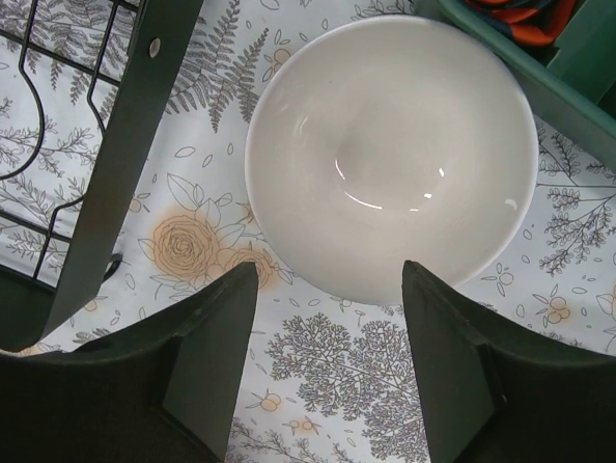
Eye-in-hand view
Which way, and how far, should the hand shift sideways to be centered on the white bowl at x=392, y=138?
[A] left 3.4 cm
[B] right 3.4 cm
[B]
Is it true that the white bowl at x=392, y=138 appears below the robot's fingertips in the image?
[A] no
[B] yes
[A]
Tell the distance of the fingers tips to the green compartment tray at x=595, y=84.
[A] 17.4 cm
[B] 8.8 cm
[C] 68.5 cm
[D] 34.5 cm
[A]
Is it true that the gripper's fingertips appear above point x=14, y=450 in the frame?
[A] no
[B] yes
[B]
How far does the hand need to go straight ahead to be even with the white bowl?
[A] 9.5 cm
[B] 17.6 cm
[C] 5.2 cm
[A]
